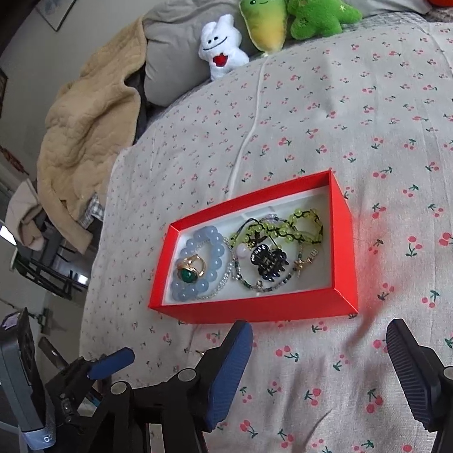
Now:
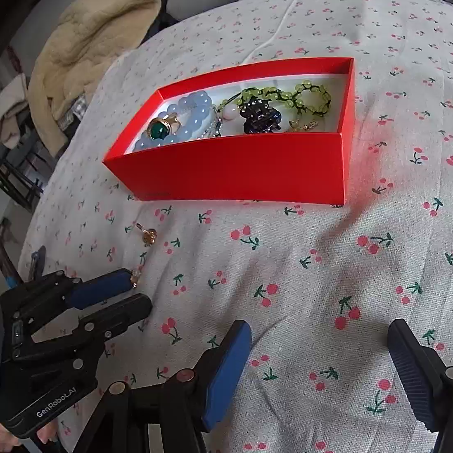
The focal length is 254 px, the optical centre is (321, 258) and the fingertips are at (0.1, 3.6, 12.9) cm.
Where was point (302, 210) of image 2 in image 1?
[326, 326]
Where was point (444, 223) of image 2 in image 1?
[442, 311]
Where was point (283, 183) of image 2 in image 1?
[304, 312]
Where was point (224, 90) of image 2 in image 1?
[229, 220]
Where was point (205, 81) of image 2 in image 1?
[210, 213]
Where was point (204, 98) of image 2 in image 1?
[215, 235]
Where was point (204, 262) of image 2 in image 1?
[260, 376]
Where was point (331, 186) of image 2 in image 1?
[342, 308]
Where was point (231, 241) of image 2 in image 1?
[277, 358]
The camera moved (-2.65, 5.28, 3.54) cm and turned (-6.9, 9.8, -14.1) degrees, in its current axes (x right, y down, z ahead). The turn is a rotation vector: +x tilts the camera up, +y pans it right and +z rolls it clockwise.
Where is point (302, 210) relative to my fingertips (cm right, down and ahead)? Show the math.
Same point in image 1: (326, 326)
Lens distortion: small
Without the rotation = (326, 326) rotated by (6.9, -9.8, 14.1) degrees = (270, 289)
Parallax in y = 289 - 210 = 79 px
Pixels from centre = 289 - 258 = 31 px
Depth = (focal length · move down - pixels from centre · move ahead) / parallax = (254 · 5.28 - 31 · 3.54) / 79 = (1341.12 - 109.74) / 79 = 1231.38 / 79 = 15.6 cm
Right of the camera = (x - centre x) · depth / focal length = (302 - 321) · 15.6 / 254 = -1.2 cm
Down from the camera = (y - centre y) · depth / focal length = (210 - 258) · 15.6 / 254 = -2.9 cm
Offset = (right, down, depth) - fingertips = (-1.2, -2.9, 15.6) - (0.1, 3.6, 12.9) = (-1.3, -6.5, 2.7) cm
Between the fingers? no
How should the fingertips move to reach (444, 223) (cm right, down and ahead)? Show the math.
Same point in image 1: (442, 311)
Lens distortion: too large to triangulate
Estimated depth ≈ 13.6 cm
Right of the camera ≈ 7.2 cm
Down from the camera ≈ -2.1 cm
Offset = (right, down, depth) - fingertips = (7.2, -2.1, 13.6) - (0.1, 3.6, 12.9) = (7.1, -5.7, 0.7) cm
Between the fingers? no
